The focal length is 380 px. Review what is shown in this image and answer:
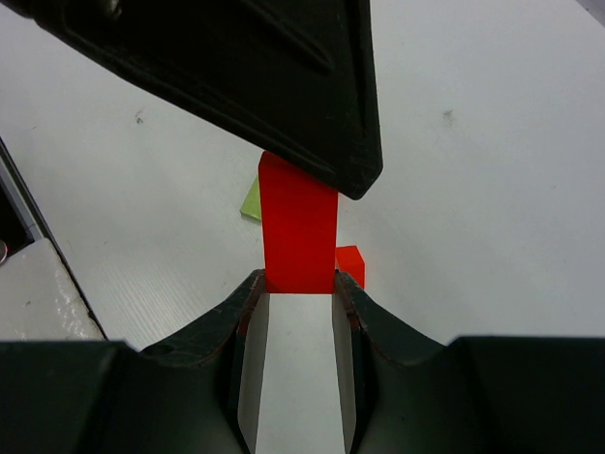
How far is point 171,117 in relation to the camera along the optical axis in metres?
0.43

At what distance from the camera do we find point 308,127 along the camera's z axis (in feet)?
0.31

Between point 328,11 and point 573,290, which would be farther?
point 573,290

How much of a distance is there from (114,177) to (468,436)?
438 millimetres

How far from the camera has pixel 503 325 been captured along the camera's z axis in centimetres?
37.9

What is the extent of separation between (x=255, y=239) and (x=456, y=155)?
0.24 meters

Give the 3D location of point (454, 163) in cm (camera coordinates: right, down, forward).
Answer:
(17.0, -7.1, 42.6)

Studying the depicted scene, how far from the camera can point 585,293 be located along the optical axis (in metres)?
0.39

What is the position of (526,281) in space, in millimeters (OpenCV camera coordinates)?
(231, 56, 392)

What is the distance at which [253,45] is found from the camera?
0.271ft

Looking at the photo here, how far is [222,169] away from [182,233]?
0.08 m

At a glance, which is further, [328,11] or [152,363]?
[328,11]

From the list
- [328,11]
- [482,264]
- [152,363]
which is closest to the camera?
[152,363]

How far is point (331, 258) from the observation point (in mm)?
131

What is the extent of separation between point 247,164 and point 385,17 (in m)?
0.26

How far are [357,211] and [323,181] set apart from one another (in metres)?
0.30

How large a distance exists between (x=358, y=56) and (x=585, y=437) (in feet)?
0.27

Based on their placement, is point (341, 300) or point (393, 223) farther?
point (393, 223)

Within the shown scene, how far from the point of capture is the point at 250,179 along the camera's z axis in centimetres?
41.2

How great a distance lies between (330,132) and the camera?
98 mm

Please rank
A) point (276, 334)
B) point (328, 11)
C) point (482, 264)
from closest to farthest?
point (328, 11) → point (276, 334) → point (482, 264)

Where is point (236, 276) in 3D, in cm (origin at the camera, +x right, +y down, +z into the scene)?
(-6.6, 5.0, 38.3)

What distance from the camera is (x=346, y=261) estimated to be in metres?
0.37
